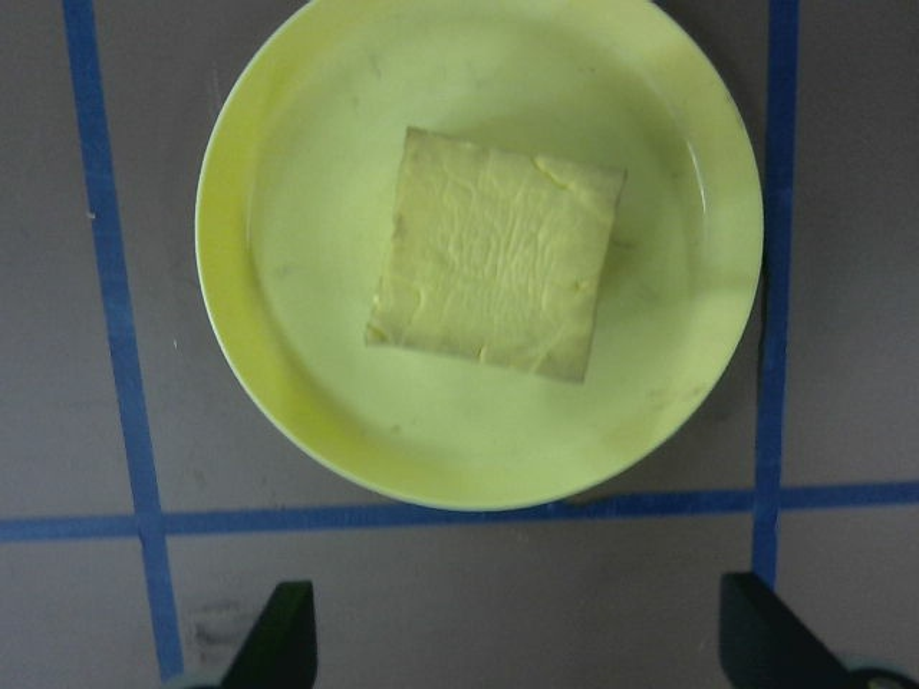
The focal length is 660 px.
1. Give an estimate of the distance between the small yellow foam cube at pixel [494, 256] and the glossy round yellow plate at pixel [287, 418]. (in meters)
Roughly 0.099 meters in a straight line.
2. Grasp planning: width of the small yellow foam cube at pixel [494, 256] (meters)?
The small yellow foam cube at pixel [494, 256]: about 0.056 meters.
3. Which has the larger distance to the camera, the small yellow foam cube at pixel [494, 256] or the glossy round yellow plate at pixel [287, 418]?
Probably the glossy round yellow plate.
